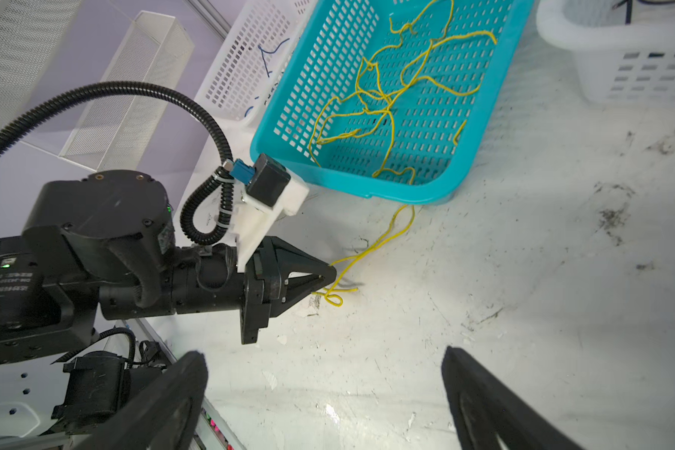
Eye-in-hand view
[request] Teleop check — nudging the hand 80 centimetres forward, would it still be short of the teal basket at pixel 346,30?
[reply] no
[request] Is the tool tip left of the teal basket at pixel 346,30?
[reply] yes
